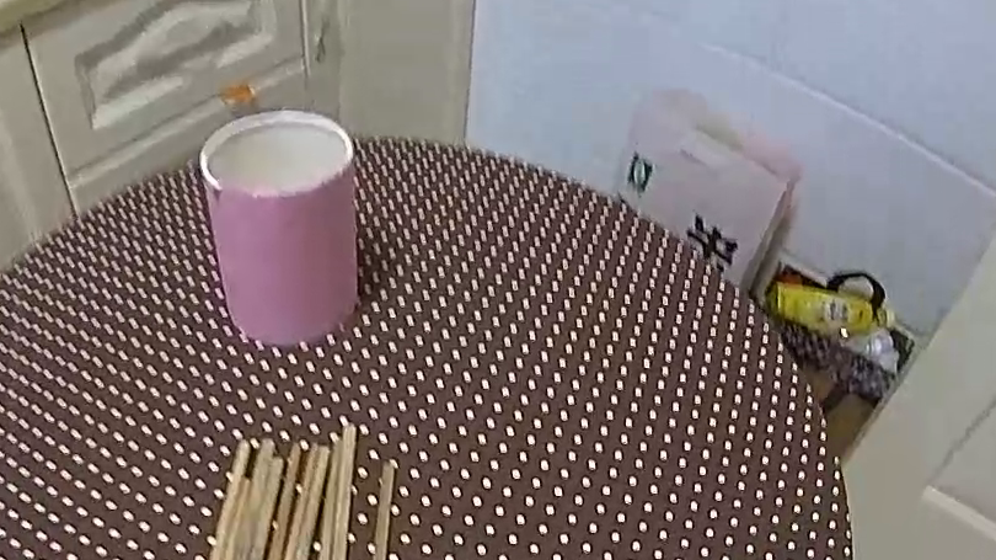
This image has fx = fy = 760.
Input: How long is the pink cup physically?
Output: ~135 millimeters.
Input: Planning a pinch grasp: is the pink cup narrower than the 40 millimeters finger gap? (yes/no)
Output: No.
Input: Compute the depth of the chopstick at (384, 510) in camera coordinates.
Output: ~368 millimeters.
